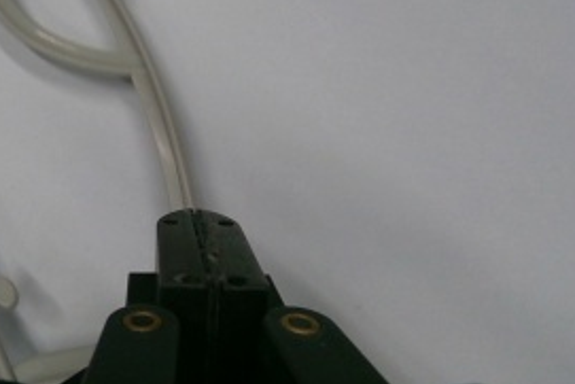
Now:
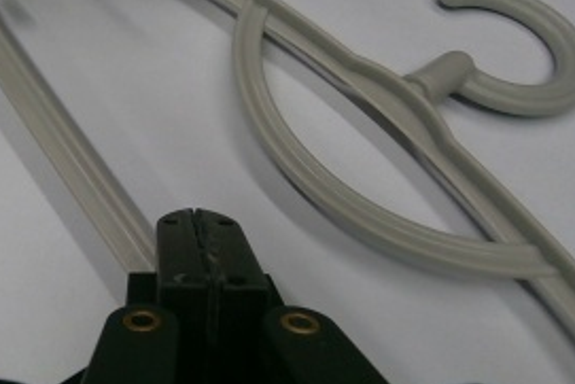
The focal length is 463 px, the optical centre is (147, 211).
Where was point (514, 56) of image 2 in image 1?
out of view
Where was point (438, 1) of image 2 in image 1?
out of view
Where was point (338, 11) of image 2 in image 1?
out of view
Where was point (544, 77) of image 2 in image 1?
out of view
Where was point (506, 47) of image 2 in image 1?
out of view
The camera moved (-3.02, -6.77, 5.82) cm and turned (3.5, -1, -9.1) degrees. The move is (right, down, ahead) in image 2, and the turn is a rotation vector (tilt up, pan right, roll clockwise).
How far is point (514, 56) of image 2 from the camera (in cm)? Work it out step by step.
Same point in image 1: out of view, so can't triangulate
Depth by eye ≈ 17.0 cm
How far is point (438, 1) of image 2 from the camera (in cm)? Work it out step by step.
Same point in image 1: out of view, so can't triangulate
Depth by eye ≈ 18.2 cm
